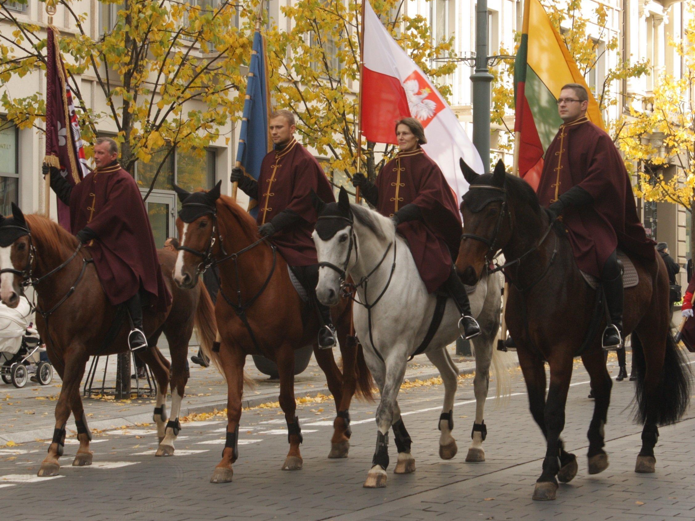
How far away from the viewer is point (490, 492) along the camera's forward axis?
1363 centimetres

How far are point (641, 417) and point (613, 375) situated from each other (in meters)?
16.9

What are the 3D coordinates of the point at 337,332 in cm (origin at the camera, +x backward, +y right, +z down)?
(-1745, -9, 65)

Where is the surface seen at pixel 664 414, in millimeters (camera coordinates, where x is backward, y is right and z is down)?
(-15911, 2582, 1258)

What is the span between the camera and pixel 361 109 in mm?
21212

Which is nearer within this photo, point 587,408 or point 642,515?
point 642,515

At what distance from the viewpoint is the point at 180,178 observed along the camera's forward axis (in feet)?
126

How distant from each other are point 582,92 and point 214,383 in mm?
14539

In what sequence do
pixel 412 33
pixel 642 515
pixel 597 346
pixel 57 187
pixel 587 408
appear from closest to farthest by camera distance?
1. pixel 642 515
2. pixel 597 346
3. pixel 57 187
4. pixel 587 408
5. pixel 412 33

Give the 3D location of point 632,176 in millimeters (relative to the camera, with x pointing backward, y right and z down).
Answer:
(-58470, 8536, -2516)

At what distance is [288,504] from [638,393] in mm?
4320

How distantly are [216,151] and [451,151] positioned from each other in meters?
16.8

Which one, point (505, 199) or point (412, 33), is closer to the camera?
point (505, 199)

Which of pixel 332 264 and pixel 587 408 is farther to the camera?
pixel 587 408

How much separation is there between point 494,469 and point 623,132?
146ft

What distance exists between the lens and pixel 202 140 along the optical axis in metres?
25.8

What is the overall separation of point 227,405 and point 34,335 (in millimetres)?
10217

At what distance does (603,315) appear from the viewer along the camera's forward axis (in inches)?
564

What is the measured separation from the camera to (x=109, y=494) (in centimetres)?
1385

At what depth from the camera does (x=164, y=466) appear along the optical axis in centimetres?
1626

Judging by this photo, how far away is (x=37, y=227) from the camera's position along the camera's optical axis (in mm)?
15964

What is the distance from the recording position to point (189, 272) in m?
14.7

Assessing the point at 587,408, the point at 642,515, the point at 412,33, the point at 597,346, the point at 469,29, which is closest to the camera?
the point at 642,515
